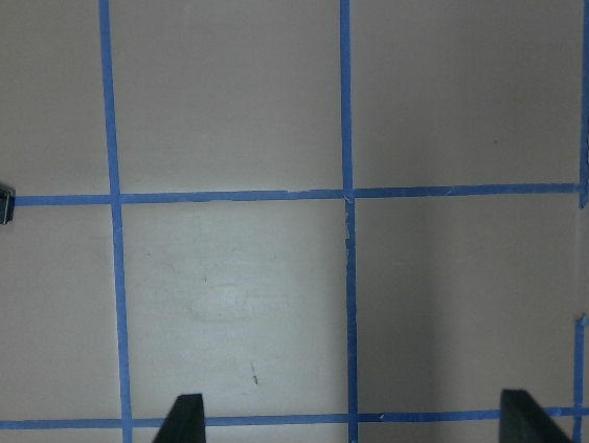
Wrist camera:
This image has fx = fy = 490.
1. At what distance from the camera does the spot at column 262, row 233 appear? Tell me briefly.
0.508 m or so.
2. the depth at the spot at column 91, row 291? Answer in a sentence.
That's 0.520 m.
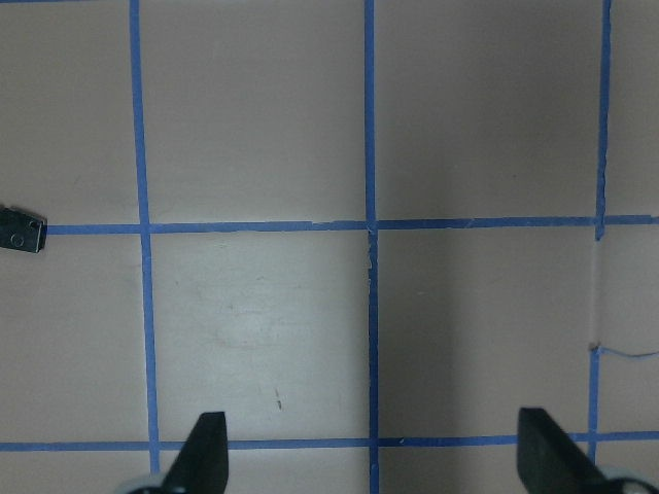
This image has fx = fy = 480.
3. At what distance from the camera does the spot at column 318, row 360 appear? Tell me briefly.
0.524 m or so.
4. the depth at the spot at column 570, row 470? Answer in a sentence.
That's 0.114 m.
